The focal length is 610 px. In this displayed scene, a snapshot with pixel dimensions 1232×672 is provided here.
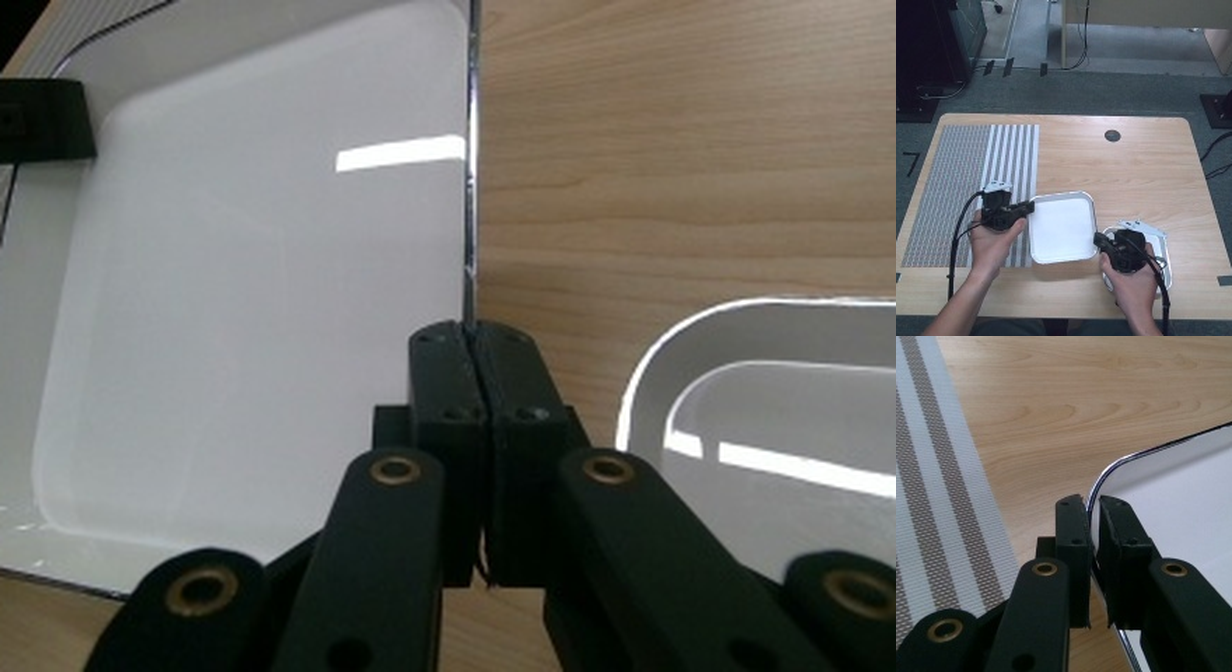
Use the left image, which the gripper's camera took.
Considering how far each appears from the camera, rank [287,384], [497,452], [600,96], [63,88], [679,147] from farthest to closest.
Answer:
[600,96] > [679,147] > [63,88] > [287,384] > [497,452]

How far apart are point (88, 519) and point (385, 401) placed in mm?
105

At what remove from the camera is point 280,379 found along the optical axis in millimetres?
150

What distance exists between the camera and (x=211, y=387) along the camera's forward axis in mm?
161

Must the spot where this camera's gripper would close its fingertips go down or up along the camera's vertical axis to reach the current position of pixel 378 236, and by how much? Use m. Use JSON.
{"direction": "up", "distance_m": 0.032}

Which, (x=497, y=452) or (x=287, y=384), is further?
(x=287, y=384)

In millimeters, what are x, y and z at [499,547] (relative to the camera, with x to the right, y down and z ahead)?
(6, 27, 77)

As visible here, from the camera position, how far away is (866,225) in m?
0.169

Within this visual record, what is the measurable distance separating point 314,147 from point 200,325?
0.059m

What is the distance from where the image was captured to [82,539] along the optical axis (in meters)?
0.167

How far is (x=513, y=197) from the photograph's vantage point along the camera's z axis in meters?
0.216

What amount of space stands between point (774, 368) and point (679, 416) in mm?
25

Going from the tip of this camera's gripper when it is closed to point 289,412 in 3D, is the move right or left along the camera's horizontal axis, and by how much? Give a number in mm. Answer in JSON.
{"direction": "left", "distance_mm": 41}

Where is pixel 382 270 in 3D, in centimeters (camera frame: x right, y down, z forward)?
(-1.6, -1.5, 14.2)

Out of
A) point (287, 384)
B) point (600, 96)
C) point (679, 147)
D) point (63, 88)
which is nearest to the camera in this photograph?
point (287, 384)

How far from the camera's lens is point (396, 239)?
14.1cm

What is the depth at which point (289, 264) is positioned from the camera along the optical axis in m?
0.157

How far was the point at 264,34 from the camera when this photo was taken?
168mm

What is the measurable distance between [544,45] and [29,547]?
9.81 inches

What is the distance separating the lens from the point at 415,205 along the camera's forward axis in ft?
0.461

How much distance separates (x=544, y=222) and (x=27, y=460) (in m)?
0.181

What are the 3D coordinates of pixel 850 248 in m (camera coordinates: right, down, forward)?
(0.108, -0.024, 0.168)

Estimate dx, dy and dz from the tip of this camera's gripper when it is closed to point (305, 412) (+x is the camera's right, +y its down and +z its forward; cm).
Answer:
(-3.6, 1.0, 3.0)

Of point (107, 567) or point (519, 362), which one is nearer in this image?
point (519, 362)

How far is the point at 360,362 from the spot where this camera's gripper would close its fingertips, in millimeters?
34
